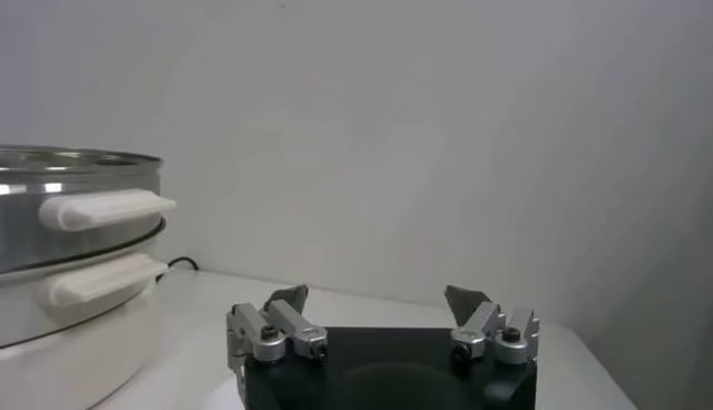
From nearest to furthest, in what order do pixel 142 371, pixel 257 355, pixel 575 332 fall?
pixel 257 355
pixel 142 371
pixel 575 332

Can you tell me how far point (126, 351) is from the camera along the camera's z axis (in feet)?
1.15

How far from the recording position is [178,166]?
26.61 inches

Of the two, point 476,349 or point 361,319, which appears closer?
point 476,349

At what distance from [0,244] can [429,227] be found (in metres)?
0.52

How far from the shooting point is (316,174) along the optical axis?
2.079 ft

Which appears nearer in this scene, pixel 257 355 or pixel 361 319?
pixel 257 355

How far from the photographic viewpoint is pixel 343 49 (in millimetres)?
590

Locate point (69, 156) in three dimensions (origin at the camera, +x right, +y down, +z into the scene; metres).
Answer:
(-0.369, -0.067, 0.463)

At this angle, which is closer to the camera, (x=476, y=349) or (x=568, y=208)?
(x=476, y=349)

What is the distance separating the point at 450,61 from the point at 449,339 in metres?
0.50

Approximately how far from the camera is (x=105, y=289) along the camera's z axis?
0.919ft

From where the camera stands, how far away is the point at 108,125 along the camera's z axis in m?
0.68

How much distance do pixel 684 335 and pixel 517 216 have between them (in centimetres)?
33.7

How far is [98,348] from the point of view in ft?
1.05

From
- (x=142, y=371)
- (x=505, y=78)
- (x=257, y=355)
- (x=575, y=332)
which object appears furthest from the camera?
(x=575, y=332)

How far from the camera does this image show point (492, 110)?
569 mm

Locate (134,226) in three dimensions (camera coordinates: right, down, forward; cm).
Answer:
(-20.9, 1.6, 33.9)

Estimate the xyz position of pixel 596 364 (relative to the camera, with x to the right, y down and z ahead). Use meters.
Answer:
(0.316, 0.208, 0.490)

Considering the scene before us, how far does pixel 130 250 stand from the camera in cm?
33.3

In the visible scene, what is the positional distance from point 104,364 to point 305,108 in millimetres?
444

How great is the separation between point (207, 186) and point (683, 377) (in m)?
0.88

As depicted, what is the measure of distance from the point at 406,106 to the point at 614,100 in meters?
0.31
